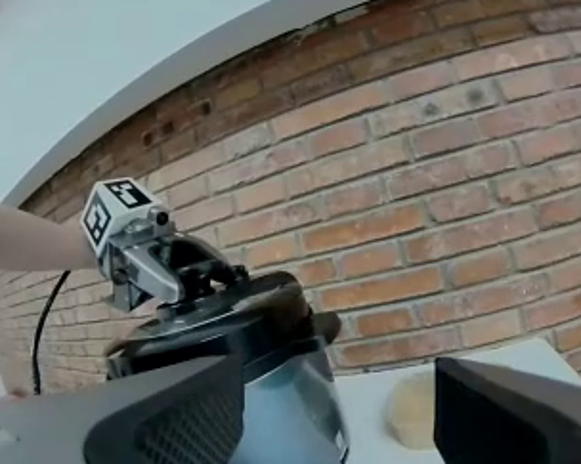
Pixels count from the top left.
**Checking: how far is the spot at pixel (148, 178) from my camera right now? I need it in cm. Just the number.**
71.2

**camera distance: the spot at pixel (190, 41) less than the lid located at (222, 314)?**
nope

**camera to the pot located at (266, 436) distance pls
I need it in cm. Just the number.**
22.9

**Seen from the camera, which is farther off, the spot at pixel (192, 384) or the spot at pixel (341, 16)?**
spot at pixel (341, 16)

